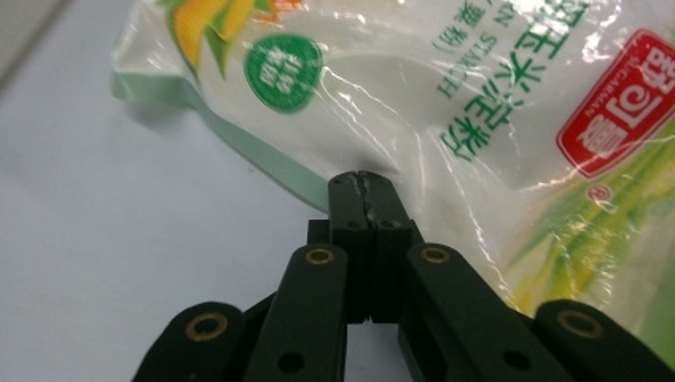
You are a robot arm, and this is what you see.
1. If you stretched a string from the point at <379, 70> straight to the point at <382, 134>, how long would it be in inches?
Just about 0.8 inches.
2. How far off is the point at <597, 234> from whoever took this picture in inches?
Roughly 3.7 inches.
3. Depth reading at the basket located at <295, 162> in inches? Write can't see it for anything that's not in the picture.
can't see it
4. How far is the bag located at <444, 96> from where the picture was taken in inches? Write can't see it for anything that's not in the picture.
Depth: 4.1 inches.
